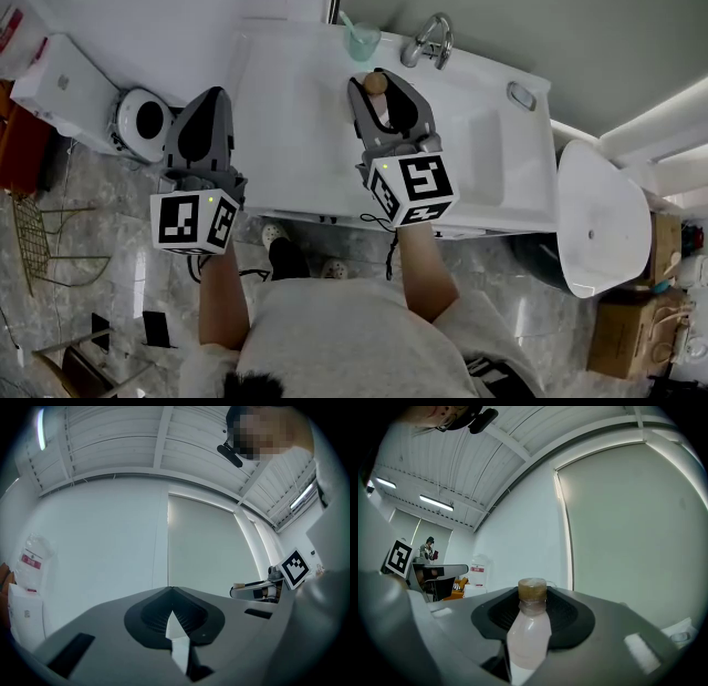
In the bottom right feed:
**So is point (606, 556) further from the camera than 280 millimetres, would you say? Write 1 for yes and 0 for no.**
1

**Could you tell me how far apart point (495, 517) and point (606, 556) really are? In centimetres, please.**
195.8 centimetres.

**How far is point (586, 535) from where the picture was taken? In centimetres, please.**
55.5 centimetres.

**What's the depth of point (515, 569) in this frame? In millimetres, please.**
712 millimetres.

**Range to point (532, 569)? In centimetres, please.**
58.3 centimetres.

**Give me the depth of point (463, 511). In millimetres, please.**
2284 millimetres.

